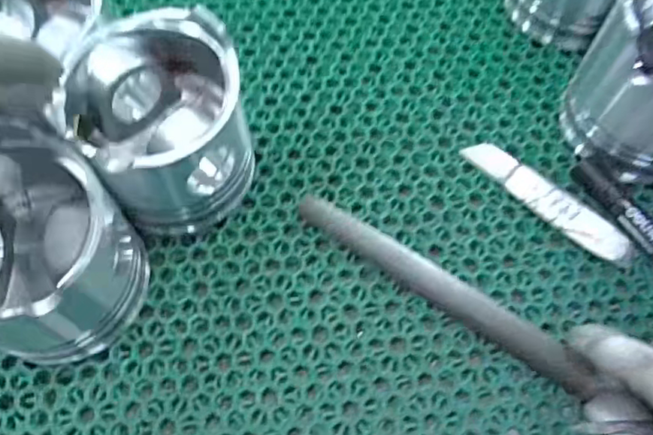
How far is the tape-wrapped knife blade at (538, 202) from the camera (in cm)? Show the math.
Edge pixels: (470, 146), (631, 261)
True size ≈ 11.7 cm
Apparent size = √((631 - 470)² + (261 - 146)²) = 198 px
Focal length ≈ 580 px
Depth = focal length × true size / apparent size = 580 × 11.7 / 198 = 34.3 cm
